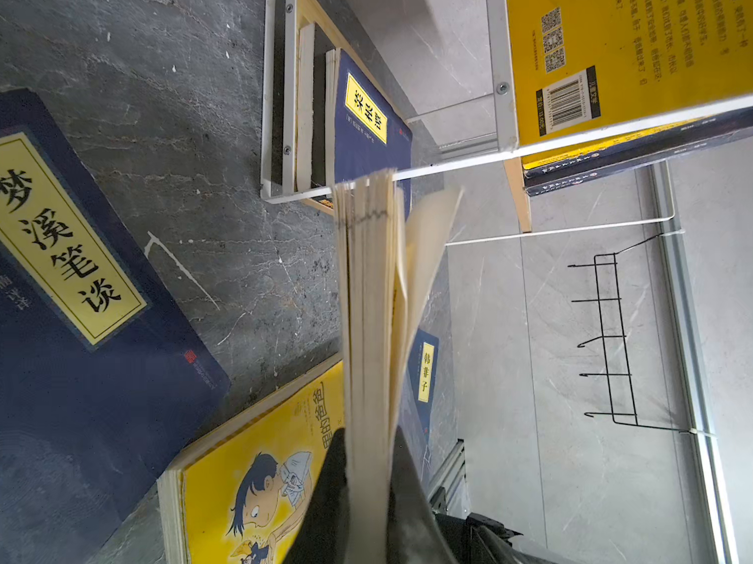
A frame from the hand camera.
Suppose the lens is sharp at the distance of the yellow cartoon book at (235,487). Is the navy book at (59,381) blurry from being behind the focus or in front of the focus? in front of the focus
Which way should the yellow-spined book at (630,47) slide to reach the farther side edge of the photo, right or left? left
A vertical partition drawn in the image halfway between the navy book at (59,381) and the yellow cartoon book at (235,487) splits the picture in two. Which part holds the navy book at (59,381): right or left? left
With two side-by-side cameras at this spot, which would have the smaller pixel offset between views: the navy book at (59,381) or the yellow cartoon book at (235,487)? the yellow cartoon book
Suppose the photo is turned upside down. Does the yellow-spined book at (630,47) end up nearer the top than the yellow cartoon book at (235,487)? no
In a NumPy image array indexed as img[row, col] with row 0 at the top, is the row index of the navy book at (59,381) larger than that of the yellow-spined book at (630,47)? yes
